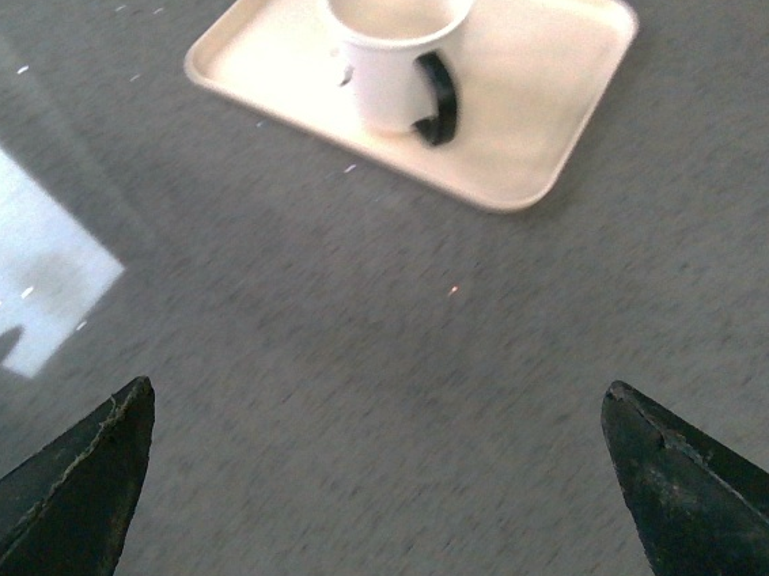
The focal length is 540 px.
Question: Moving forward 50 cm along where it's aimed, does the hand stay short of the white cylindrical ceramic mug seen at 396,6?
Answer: Nope

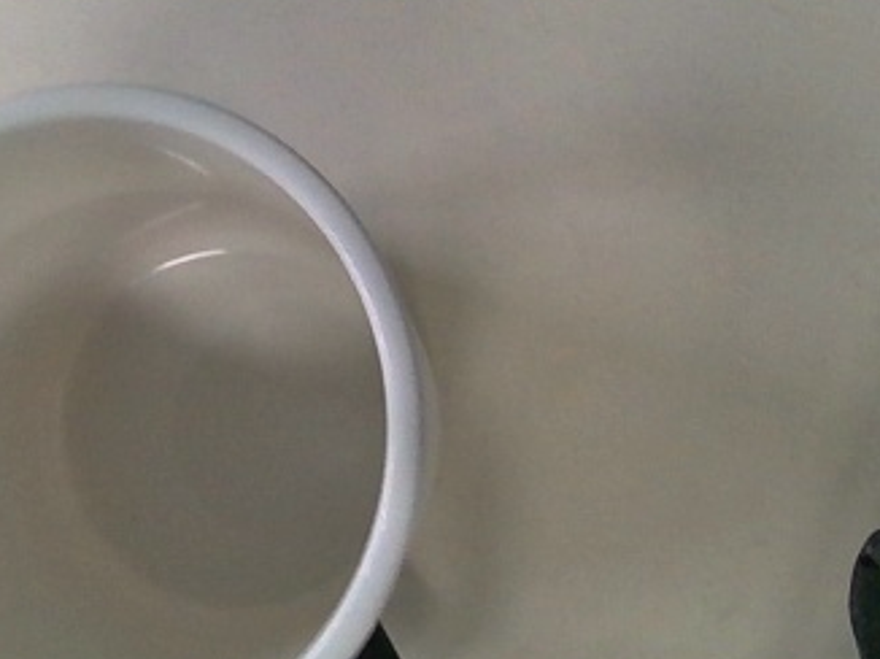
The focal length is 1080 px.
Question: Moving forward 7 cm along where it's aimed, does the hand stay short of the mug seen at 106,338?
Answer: Yep

